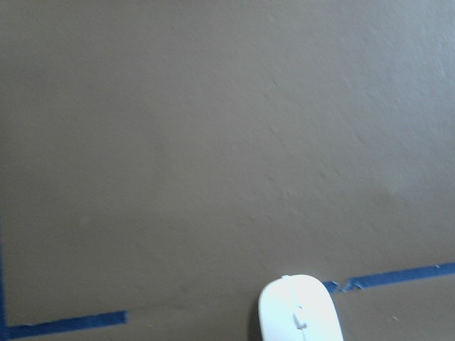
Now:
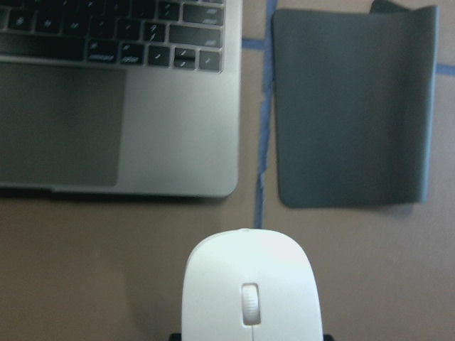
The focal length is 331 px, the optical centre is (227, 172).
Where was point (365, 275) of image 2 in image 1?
out of view
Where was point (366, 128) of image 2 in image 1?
out of view
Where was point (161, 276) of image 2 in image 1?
out of view
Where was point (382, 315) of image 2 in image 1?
out of view
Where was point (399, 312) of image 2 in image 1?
out of view
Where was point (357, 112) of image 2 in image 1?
out of view
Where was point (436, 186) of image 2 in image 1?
out of view
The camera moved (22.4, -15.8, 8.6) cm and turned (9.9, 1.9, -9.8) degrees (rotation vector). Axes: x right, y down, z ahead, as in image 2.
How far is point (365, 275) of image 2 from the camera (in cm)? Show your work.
In image 1: out of view, so can't triangulate
Estimated depth ≈ 24.1 cm
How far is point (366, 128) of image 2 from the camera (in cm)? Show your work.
In image 1: out of view, so can't triangulate
Estimated depth ≈ 26.2 cm
